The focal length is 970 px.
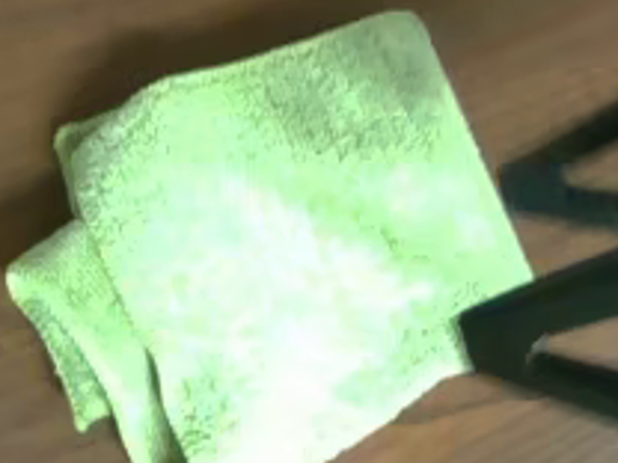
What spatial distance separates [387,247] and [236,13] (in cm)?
10.1

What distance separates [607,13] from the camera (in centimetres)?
42.7

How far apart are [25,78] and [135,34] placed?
4.3cm

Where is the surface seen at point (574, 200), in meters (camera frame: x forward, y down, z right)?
(0.272, -0.008, 0.066)

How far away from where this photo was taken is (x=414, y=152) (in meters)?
0.328

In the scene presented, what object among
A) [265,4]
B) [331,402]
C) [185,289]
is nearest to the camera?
[185,289]

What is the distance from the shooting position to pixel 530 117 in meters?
0.402

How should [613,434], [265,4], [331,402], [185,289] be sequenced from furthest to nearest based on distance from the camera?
[613,434]
[265,4]
[331,402]
[185,289]

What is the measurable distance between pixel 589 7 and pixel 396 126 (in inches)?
5.47

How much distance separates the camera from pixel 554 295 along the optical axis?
0.209 m

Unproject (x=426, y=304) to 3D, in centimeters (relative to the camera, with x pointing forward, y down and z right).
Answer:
(32.8, 2.3, 3.5)

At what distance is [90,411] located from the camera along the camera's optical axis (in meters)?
0.293

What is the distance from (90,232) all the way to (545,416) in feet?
0.643

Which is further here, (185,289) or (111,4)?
(111,4)

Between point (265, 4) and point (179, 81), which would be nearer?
point (179, 81)

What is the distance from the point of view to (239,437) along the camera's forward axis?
11.21 inches

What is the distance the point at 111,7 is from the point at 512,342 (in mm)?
184

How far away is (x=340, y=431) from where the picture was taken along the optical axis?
31.4 centimetres

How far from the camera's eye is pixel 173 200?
28.4 centimetres

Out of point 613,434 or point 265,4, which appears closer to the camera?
point 265,4

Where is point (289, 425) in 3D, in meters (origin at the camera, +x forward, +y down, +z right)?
(0.300, 0.059, -0.007)

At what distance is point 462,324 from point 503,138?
18.4 cm

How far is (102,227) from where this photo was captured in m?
0.278
